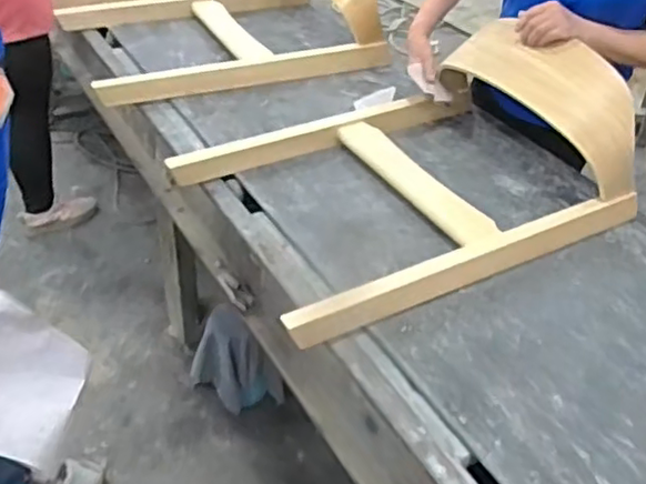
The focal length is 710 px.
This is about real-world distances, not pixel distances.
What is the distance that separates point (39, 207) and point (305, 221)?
132.1 centimetres

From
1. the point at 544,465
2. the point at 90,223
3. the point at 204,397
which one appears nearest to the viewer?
the point at 544,465

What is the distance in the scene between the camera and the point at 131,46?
6.001 ft

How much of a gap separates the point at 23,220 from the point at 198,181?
1.165 m

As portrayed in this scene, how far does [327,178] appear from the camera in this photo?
4.569 feet

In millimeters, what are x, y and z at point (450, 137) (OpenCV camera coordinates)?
(278, -229, 1515)

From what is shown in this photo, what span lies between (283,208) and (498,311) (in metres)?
0.440

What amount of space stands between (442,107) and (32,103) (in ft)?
3.874

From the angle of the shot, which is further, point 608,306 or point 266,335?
point 266,335

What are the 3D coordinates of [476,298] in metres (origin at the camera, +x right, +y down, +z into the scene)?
(0.247, 0.090, 1.123)

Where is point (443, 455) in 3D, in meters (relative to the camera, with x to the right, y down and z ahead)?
(0.154, 0.271, 0.908)

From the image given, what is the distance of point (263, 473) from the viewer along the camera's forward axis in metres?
1.683

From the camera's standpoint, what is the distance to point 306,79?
1672mm

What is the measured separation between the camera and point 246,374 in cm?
173.1

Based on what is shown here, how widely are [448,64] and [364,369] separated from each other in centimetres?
75.8

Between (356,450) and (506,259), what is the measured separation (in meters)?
0.390

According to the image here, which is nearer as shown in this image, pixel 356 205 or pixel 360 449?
pixel 360 449

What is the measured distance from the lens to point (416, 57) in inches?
58.03

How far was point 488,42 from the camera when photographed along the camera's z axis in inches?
54.38

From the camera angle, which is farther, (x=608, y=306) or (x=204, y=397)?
(x=204, y=397)

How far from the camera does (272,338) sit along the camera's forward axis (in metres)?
1.333

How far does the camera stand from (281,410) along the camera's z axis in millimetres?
1817

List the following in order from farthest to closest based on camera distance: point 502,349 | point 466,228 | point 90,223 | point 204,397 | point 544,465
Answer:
point 90,223
point 204,397
point 466,228
point 502,349
point 544,465
